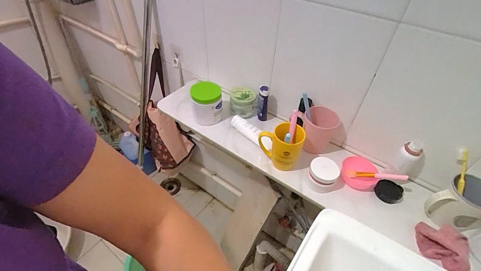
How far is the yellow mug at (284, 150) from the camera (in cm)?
59.4
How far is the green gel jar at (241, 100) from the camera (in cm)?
72.5
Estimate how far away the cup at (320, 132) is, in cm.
62.0
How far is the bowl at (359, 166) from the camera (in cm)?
58.3
